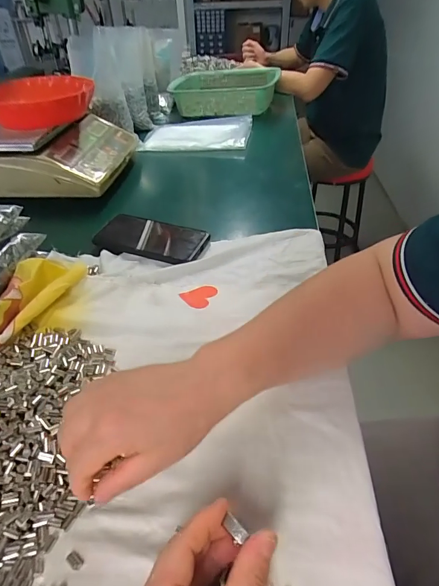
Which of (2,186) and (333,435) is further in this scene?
(2,186)

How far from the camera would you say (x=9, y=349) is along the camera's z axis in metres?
0.394

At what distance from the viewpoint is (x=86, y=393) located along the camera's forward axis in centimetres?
26.9

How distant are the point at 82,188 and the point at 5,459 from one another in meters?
0.476

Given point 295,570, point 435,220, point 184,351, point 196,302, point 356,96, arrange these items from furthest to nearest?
1. point 356,96
2. point 196,302
3. point 184,351
4. point 435,220
5. point 295,570

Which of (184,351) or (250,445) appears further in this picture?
(184,351)

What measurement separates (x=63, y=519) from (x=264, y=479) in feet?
0.494

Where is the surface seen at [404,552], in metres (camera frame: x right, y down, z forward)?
(0.201, 0.282, 0.409)

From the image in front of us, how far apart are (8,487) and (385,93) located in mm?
1609

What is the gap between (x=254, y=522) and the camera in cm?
26.7

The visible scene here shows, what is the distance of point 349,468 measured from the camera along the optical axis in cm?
29.5

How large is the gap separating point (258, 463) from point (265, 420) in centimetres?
4.0

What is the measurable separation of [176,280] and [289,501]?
286 mm

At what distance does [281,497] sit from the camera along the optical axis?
27.9 cm

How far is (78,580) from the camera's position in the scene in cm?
24.6

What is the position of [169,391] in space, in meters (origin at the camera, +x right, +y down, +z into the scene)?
(-0.034, 0.067, 0.257)

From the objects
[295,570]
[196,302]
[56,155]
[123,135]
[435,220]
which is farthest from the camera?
[123,135]

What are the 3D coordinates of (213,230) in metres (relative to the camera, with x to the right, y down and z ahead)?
(-0.010, -0.106, 0.637)

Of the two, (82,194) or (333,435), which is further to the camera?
(82,194)

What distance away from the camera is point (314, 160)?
1350 millimetres

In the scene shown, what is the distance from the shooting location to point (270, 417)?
0.332m

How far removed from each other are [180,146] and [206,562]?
819 millimetres

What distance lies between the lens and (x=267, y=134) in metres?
1.160
